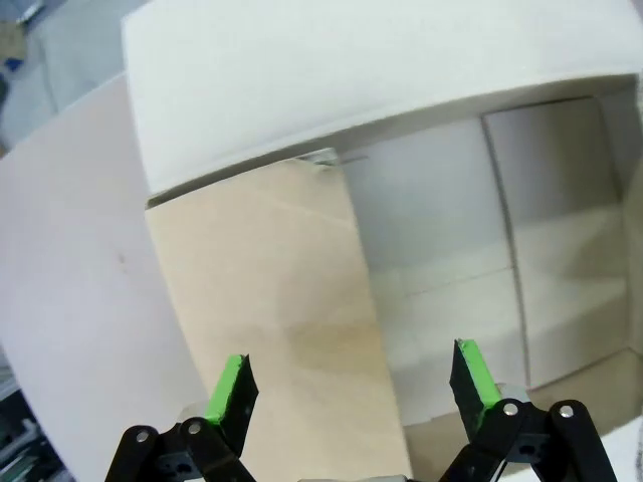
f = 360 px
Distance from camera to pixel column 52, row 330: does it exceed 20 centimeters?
yes
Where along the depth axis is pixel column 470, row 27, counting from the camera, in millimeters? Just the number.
158
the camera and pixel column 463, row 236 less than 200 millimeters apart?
no
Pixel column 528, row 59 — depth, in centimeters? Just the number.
16
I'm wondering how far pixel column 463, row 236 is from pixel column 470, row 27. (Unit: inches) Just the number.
6
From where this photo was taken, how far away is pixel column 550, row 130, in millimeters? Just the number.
248
